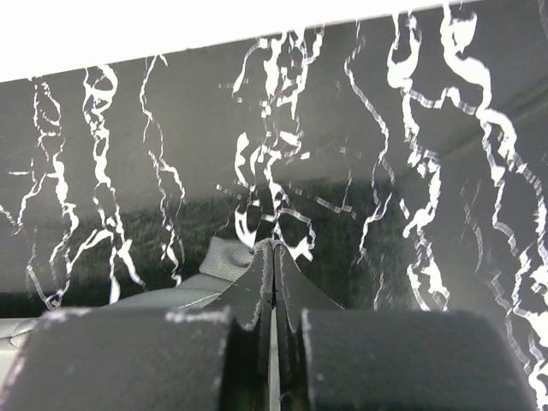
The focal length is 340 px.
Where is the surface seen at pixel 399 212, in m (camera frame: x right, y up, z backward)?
(0.080, -0.002, -0.220)

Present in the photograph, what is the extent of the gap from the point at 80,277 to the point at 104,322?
0.797 ft

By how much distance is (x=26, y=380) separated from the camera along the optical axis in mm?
30

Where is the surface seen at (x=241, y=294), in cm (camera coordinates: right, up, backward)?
(-1.0, -2.3, -9.0)

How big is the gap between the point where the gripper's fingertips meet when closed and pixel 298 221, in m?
0.079

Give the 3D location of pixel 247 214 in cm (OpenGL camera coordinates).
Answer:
(-2.0, -0.4, -23.0)

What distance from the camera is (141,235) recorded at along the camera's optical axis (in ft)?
0.776

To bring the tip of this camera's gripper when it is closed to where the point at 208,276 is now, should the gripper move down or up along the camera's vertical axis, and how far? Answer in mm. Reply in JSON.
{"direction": "down", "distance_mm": 27}

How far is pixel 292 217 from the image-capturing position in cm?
22.7

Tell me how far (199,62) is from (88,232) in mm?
146

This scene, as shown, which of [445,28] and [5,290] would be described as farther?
[5,290]

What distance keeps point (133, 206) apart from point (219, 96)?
10.0 centimetres

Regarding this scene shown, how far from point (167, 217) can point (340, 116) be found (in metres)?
0.139

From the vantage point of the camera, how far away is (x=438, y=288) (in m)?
0.214

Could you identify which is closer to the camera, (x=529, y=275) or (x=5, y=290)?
(x=529, y=275)

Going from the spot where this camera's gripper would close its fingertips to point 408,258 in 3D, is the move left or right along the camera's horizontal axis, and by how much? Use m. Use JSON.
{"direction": "right", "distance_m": 0.087}

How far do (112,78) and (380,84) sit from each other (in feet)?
0.634

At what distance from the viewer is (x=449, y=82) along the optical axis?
22.2 cm

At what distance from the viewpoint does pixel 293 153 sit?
22.9 cm

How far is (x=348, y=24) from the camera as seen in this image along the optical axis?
231 millimetres

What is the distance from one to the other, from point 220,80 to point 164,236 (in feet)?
0.386

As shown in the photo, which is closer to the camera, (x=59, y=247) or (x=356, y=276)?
(x=356, y=276)

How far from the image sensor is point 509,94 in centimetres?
21.7

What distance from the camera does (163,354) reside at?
0.032 meters

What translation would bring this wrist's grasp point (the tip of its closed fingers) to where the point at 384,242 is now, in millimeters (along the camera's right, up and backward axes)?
(72, -3, -70)
